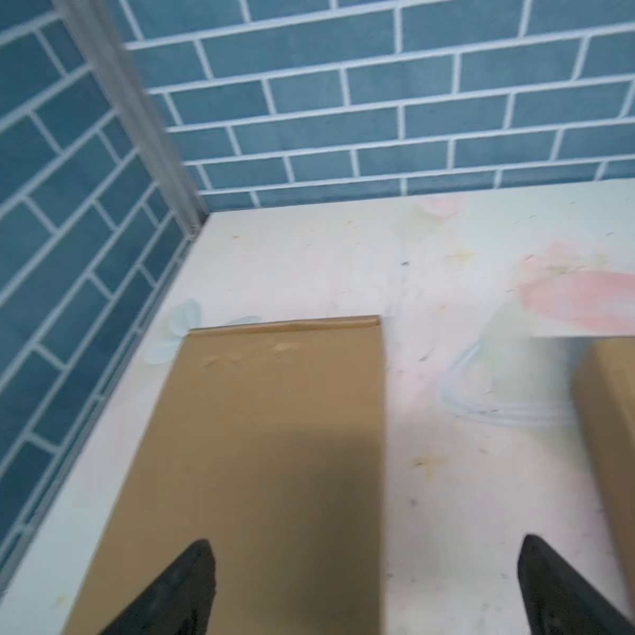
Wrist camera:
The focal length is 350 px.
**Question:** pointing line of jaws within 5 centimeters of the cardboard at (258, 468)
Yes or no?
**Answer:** No.

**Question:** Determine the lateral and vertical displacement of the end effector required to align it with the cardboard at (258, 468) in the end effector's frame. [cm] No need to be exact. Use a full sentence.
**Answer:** To center the cardboard at (258, 468) on the tool axis, the gripper moves 6 centimeters left and 7 centimeters down.

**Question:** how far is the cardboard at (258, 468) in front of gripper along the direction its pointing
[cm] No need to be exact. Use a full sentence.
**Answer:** Along where the gripper points, the separation between its tips and the cardboard at (258, 468) is 10 centimeters.

